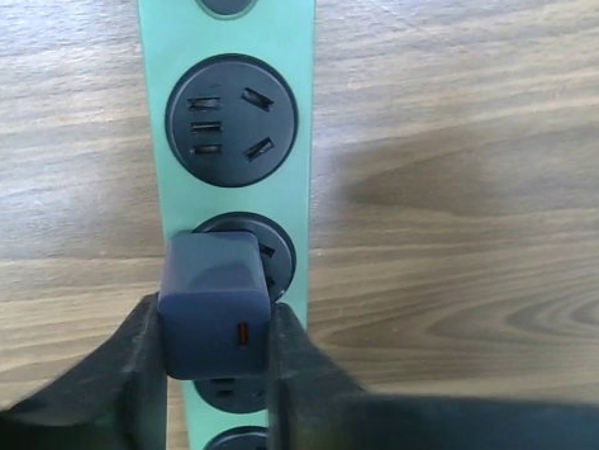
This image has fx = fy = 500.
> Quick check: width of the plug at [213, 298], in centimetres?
2.8 cm
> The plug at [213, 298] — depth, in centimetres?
12.2 cm
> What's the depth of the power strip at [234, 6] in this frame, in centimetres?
11.9 cm
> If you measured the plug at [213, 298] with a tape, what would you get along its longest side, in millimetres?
41 mm
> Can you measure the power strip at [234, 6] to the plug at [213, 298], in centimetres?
7.1 cm
